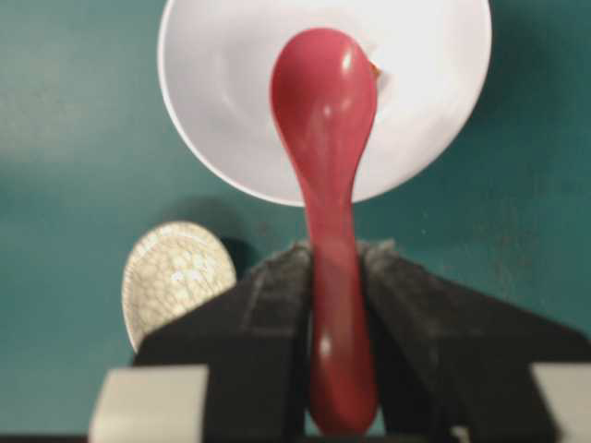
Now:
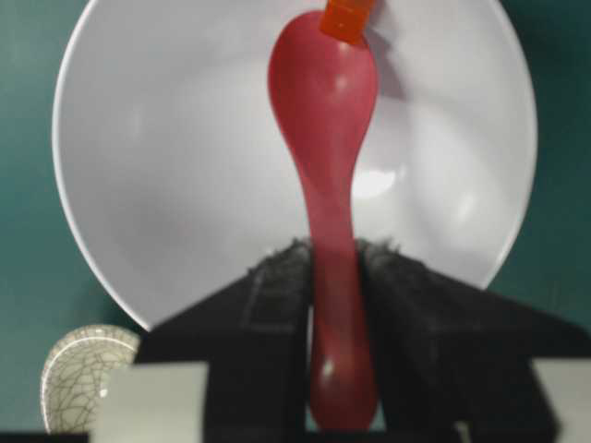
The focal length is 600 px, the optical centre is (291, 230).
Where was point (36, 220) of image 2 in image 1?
[124, 162]
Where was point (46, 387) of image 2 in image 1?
[128, 280]
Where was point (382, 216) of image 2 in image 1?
[395, 120]
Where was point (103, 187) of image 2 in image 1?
[189, 89]
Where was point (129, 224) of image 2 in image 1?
[206, 119]
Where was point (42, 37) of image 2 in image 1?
[138, 27]
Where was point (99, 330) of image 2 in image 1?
[178, 227]
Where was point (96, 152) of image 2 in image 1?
[185, 64]
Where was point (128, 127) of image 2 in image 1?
[207, 55]
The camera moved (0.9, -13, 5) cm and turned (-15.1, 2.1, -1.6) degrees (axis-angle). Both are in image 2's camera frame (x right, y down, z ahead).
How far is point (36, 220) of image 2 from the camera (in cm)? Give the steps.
Same point in image 1: (124, 162)
Lens distortion: small
Without the rotation = (124, 162) rotated by (15.1, -2.1, 1.6) degrees = (92, -15)
Disparity in y = -15 - 220 = -235 px
Pixels from centre = -15 - 230 = -245 px
Depth = (focal length * move down - pixels from centre * move ahead) / disparity = (600 * (-13) - (-245) * 5) / (-235) = (-7800 - (-1225)) / (-235) = -6575 / (-235) = 28.0 cm
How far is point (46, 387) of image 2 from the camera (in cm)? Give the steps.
Same point in image 1: (128, 280)
Lens distortion: small
Without the rotation = (128, 280) rotated by (15.1, -2.1, 1.6) degrees = (102, 115)
Disparity in y = 115 - 387 = -272 px
Pixels from centre = 115 - 230 = -115 px
Depth = (focal length * move down - pixels from centre * move ahead) / disparity = (600 * (-13) - (-115) * 5) / (-272) = (-7800 - (-575)) / (-272) = -7225 / (-272) = 26.6 cm
